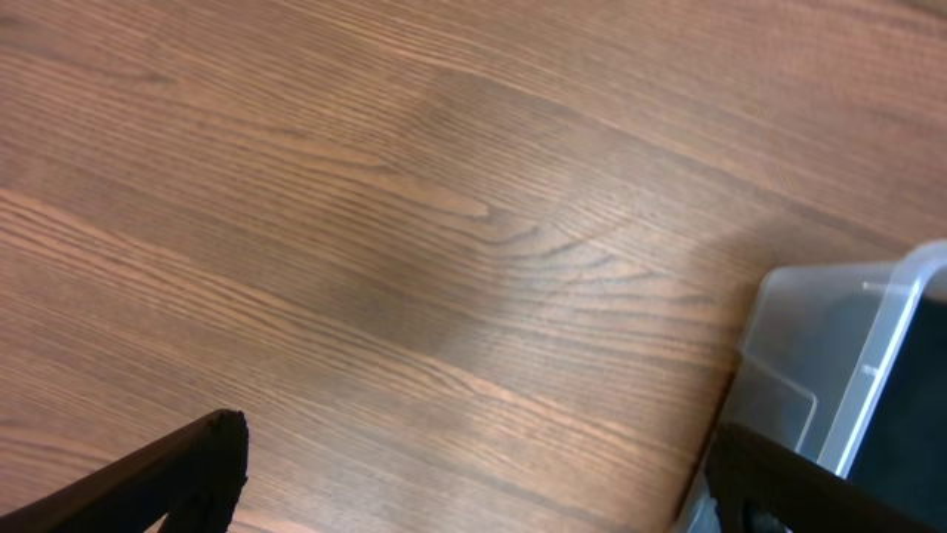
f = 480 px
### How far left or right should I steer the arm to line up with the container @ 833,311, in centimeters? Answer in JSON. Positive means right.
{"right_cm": 21.4}

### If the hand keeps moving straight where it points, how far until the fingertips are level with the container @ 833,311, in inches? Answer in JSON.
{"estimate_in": 6.8}

